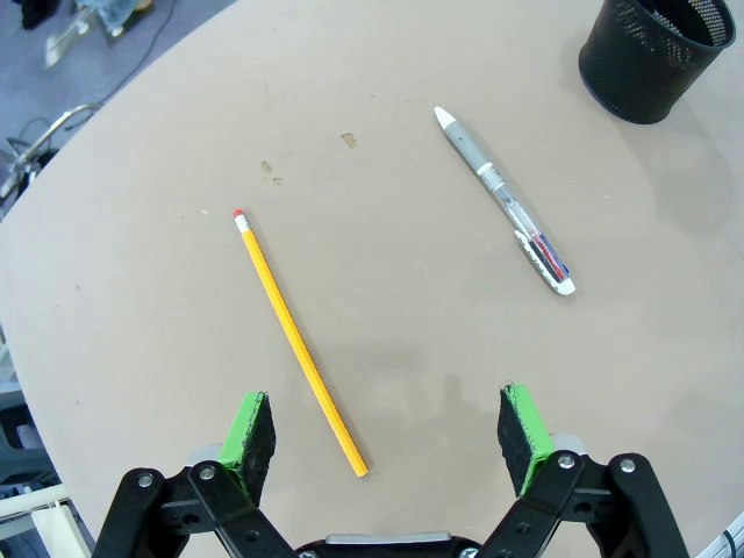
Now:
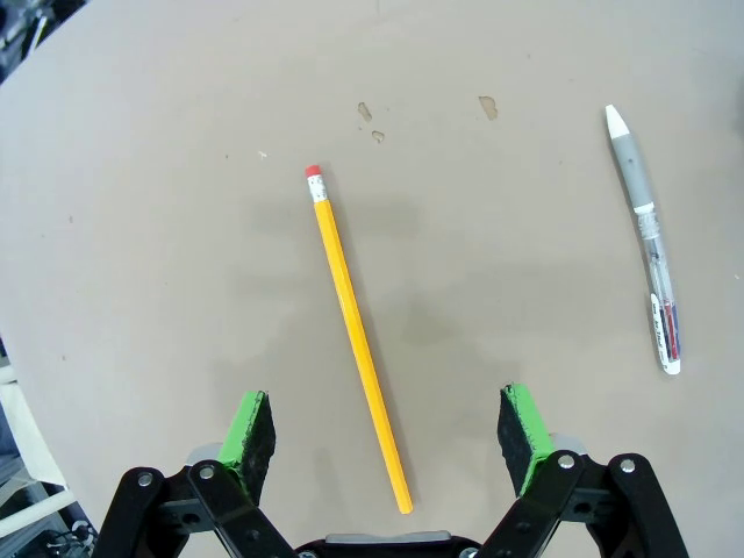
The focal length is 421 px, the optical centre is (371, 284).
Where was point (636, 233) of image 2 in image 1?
[487, 191]
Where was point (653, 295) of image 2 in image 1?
[518, 232]
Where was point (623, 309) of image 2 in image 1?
[496, 252]
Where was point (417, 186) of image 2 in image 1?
[310, 206]
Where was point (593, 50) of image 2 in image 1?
[419, 75]
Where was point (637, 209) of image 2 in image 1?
[479, 171]
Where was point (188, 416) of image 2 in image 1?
[176, 426]
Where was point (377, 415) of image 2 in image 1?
[314, 384]
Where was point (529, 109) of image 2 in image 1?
[378, 132]
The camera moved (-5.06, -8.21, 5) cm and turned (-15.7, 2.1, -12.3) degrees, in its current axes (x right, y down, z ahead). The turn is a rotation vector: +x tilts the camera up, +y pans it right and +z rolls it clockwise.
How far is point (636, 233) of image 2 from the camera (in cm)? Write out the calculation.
In image 1: (487, 191)
Lens distortion: too large to triangulate
Depth by eye ~ 18.0 cm
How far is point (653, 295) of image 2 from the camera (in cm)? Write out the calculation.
In image 1: (518, 232)
Lens distortion: too large to triangulate
Depth by eye ~ 17.8 cm
